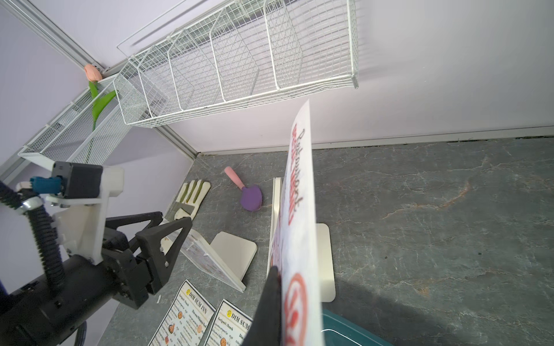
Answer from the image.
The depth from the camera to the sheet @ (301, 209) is 2.9 in.
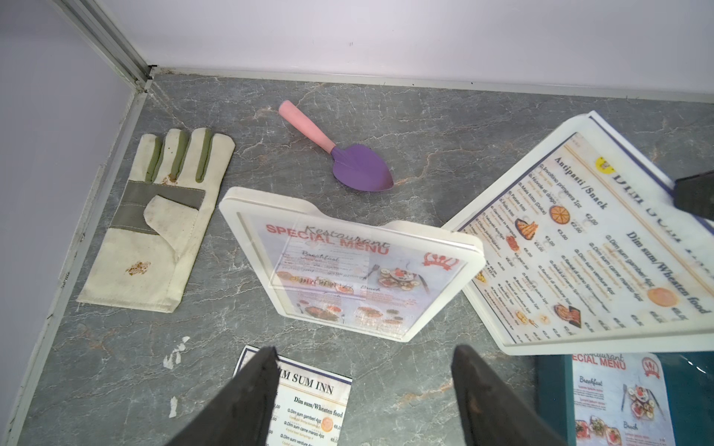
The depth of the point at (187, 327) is 12.7 in.
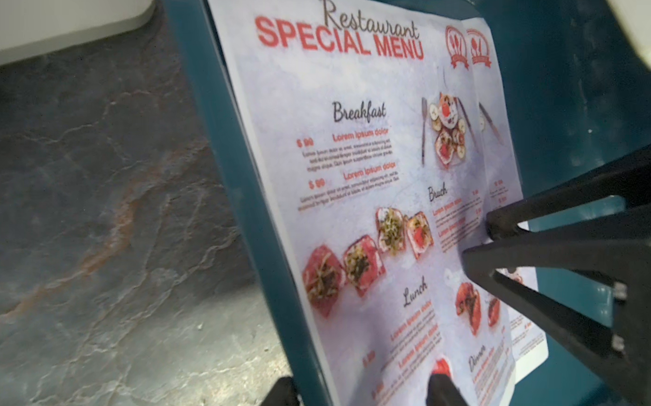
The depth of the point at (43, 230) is 5.3 in.
